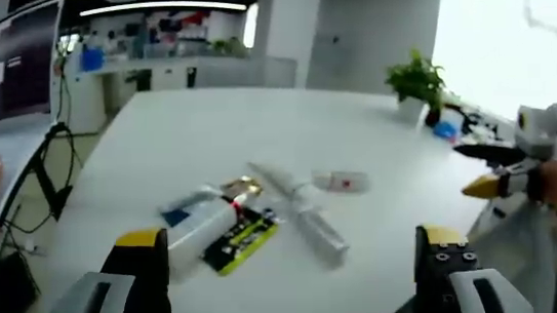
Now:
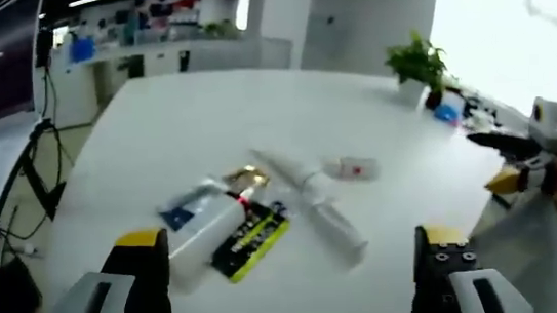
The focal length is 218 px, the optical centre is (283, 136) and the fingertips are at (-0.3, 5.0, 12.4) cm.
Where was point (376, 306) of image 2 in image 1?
[355, 306]
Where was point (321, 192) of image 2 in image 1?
[309, 201]
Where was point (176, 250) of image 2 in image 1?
[173, 245]
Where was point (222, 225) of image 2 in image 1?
[216, 225]
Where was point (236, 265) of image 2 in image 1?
[225, 260]
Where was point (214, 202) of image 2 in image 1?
[210, 205]
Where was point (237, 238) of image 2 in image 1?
[228, 238]
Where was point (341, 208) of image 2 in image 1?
[327, 217]
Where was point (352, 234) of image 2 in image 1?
[335, 239]
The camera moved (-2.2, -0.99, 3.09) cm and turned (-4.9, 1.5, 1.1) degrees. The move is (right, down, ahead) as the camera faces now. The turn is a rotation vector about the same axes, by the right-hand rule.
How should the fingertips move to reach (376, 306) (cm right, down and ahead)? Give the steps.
Match in image 1: (355, 306)
Lens distortion: too large to triangulate
Estimated depth ≈ 17.3 cm
Right of the camera ≈ 10.5 cm
Down from the camera ≈ 19.1 cm
From the fingertips = (right, down, depth) - fingertips = (10.5, 19.1, 17.3) - (-0.3, 5.0, 12.4) = (10.8, 14.1, 4.9) cm
If I closed now, would that point be between the fingertips? no
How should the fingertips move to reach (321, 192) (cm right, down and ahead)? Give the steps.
Match in image 1: (309, 201)
Lens distortion: small
Without the rotation = (309, 201) rotated by (4.9, -1.5, -1.1) degrees = (304, 181)
Disparity in x = 304 - 321 = -17 px
Pixels from centre = 304 - 283 = 21 px
Depth = (focal length * move right - pixels from centre * move ahead) / disparity = (218 * (-2.2) - 21 * 3.09) / (-17) = (-479.6 - 64.89) / (-17) = -544.49 / (-17) = 32.0 cm
Right of the camera ≈ 5.7 cm
Down from the camera ≈ 8.4 cm
From the fingertips = (right, down, depth) - fingertips = (5.7, 8.4, 32.0) - (-0.3, 5.0, 12.4) = (6.0, 3.4, 19.6) cm
If I closed now, would that point be between the fingertips? no
